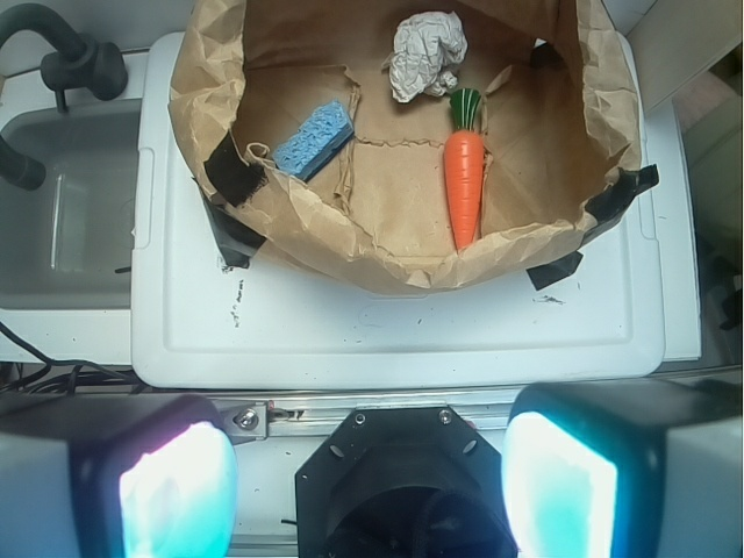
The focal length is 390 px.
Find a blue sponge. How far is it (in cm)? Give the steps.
Position in the image: (321, 136)
Edges: (301, 127), (331, 157)
Size in the image = √((331 − 301)² + (157 − 127)²) = 42 px
True size ≈ 3.1 cm
Depth = focal length × true size ÷ size in the image = 390 × 3.1 ÷ 42 = 28.8 cm
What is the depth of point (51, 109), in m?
0.327
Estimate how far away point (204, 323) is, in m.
0.296
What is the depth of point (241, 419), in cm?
27.3
